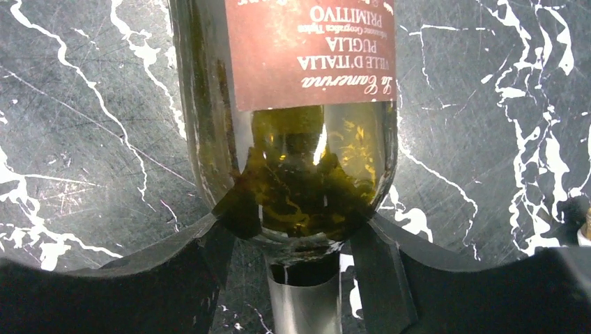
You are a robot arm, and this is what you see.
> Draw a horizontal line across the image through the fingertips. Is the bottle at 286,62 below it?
no
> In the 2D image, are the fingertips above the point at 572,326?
yes
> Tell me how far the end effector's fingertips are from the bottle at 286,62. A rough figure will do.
0.08 m
